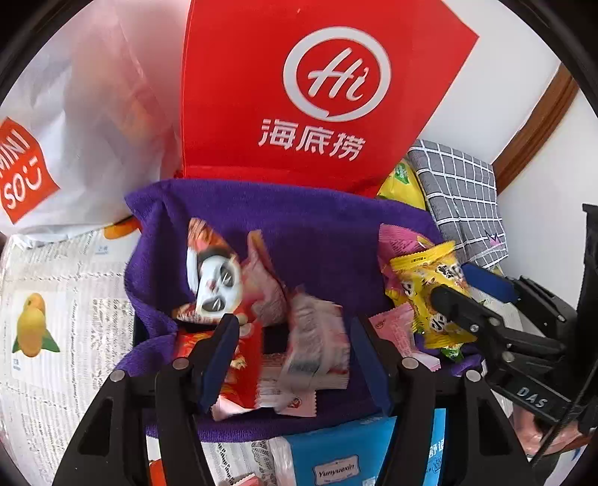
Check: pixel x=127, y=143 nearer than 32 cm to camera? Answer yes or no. yes
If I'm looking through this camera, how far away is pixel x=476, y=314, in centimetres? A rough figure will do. about 10 cm
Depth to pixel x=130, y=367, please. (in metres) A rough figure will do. about 0.10 m
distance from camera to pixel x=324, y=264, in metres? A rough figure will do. about 0.22 m
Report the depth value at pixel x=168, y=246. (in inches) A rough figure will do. about 6 in
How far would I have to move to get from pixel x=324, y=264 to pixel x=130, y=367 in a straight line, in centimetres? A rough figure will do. about 19 cm
